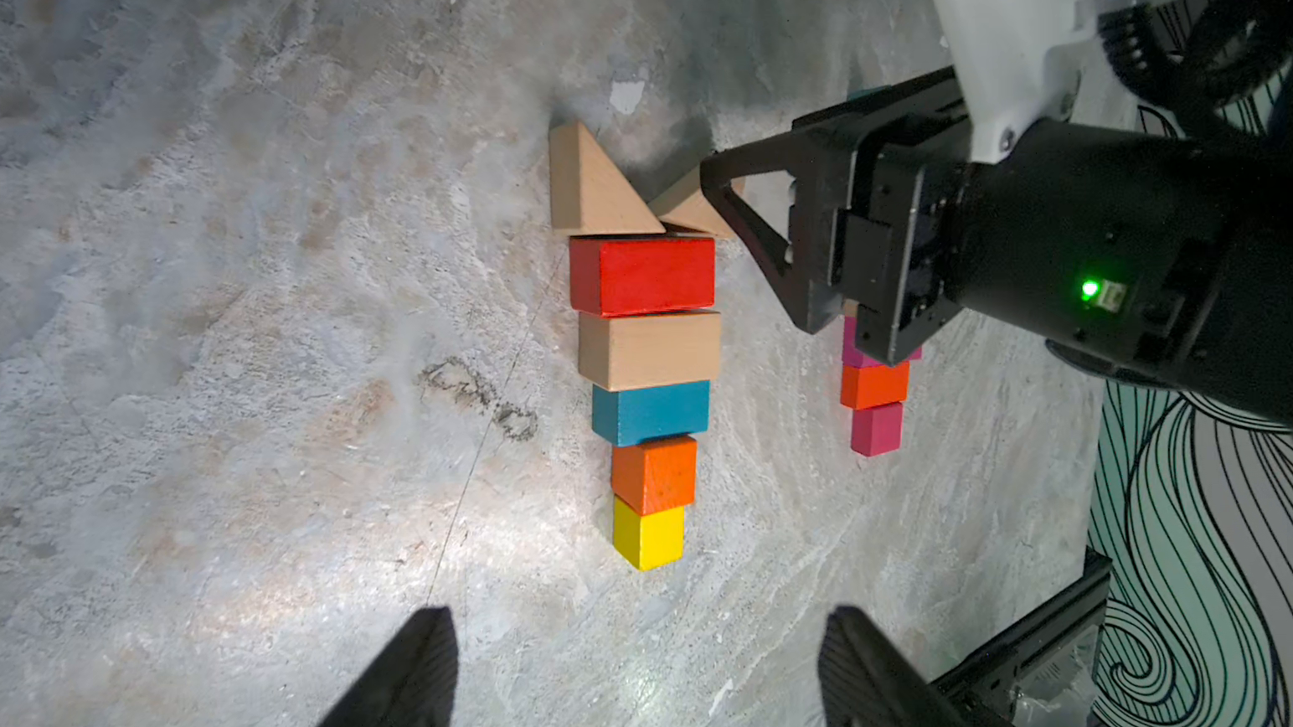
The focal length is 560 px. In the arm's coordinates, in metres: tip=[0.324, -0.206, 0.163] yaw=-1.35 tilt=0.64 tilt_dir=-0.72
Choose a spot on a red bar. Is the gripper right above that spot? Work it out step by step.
Red bar: at (641, 276)
Going straight down, the gripper lands at: (437, 410)
Offset right in the picture ≈ 0.080 m
Offset up in the picture ≈ 0.049 m
Picture right, in the arm's axes = (cos(yaw), sin(yaw)) = (cos(-1.35), sin(-1.35)) = (0.219, -0.976)
Picture up, in the arm's axes = (-sin(yaw), cos(yaw)) = (0.976, 0.219)
Move = offset right × picture right + offset up × picture up = 0.080 × (0.219, -0.976) + 0.049 × (0.976, 0.219) = (0.065, -0.067) m
New position = tip + move = (0.324, -0.206) + (0.065, -0.067) = (0.389, -0.273) m
Length of the move = √(0.065² + (-0.067)²) = 0.093 m
Lined up (within 0.02 m)? 0.093 ≥ 0.02, so no
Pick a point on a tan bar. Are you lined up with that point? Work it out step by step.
Tan bar: at (650, 352)
Going straight down, the gripper lands at: (437, 410)
Offset right in the picture ≈ 0.084 m
Offset up in the picture ≈ 0.019 m
Picture right, in the arm's axes = (cos(yaw), sin(yaw)) = (cos(-1.35), sin(-1.35)) = (0.219, -0.976)
Picture up, in the arm's axes = (-sin(yaw), cos(yaw)) = (0.976, 0.219)
Move = offset right × picture right + offset up × picture up = 0.084 × (0.219, -0.976) + 0.019 × (0.976, 0.219) = (0.037, -0.078) m
New position = tip + move = (0.324, -0.206) + (0.037, -0.078) = (0.361, -0.284) m
Length of the move = √(0.037² + (-0.078)²) = 0.086 m
Lined up (within 0.02 m)? 0.086 ≥ 0.02, so no
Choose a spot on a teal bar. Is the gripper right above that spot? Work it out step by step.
Teal bar: at (650, 410)
Going straight down, the gripper lands at: (437, 410)
Offset right in the picture ≈ 0.087 m
Offset up in the picture ≈ -0.007 m
Picture right, in the arm's axes = (cos(yaw), sin(yaw)) = (cos(-1.35), sin(-1.35)) = (0.219, -0.976)
Picture up, in the arm's axes = (-sin(yaw), cos(yaw)) = (0.976, 0.219)
Move = offset right × picture right + offset up × picture up = 0.087 × (0.219, -0.976) + (-0.007) × (0.976, 0.219) = (0.012, -0.086) m
New position = tip + move = (0.324, -0.206) + (0.012, -0.086) = (0.336, -0.292) m
Length of the move = √(0.012² + (-0.086)²) = 0.087 m
Lined up (within 0.02 m)? 0.087 ≥ 0.02, so no
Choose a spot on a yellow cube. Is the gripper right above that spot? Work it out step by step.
Yellow cube: at (650, 536)
Going straight down, the gripper lands at: (437, 410)
Offset right in the picture ≈ 0.087 m
Offset up in the picture ≈ -0.063 m
Picture right, in the arm's axes = (cos(yaw), sin(yaw)) = (cos(-1.35), sin(-1.35)) = (0.219, -0.976)
Picture up, in the arm's axes = (-sin(yaw), cos(yaw)) = (0.976, 0.219)
Move = offset right × picture right + offset up × picture up = 0.087 × (0.219, -0.976) + (-0.063) × (0.976, 0.219) = (-0.042, -0.099) m
New position = tip + move = (0.324, -0.206) + (-0.042, -0.099) = (0.282, -0.305) m
Length of the move = √((-0.042)² + (-0.099)²) = 0.108 m
Lined up (within 0.02 m)? 0.108 ≥ 0.02, so no
